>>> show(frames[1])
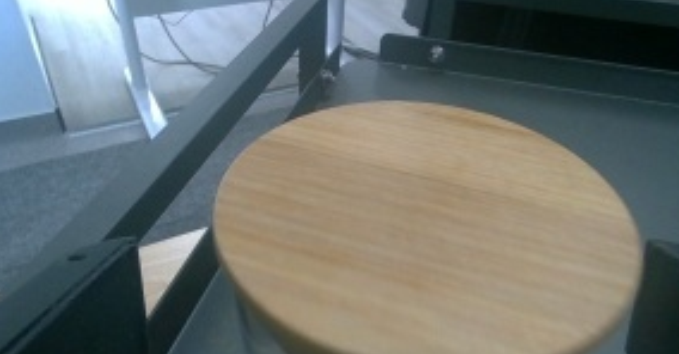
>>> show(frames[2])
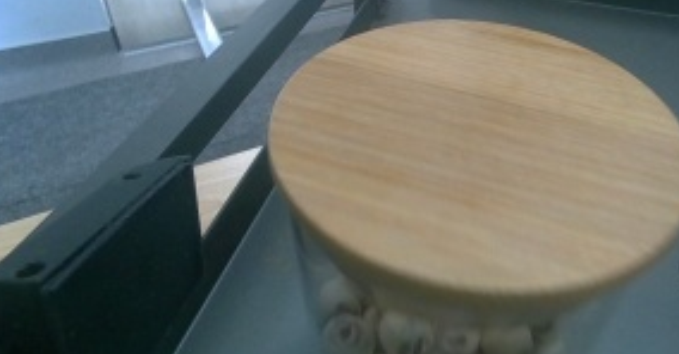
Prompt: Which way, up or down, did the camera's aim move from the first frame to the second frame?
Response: down

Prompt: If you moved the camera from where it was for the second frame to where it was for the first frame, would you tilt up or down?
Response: up

